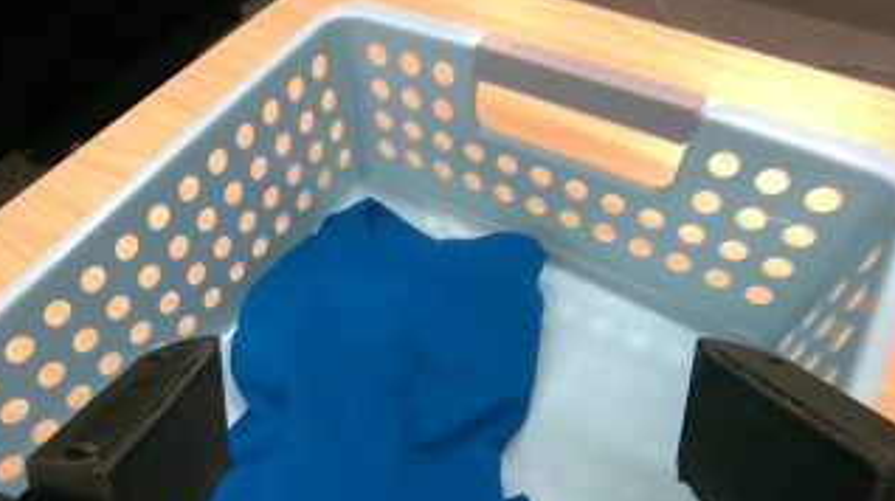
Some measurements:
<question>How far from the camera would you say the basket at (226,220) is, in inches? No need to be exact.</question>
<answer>9 in</answer>
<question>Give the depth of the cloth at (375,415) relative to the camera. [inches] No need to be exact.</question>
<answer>8 in</answer>
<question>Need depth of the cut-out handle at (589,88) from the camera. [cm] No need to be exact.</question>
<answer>20 cm</answer>
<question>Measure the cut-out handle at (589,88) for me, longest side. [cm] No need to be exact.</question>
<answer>8 cm</answer>
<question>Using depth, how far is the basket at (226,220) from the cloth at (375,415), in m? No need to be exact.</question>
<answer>0.10 m</answer>
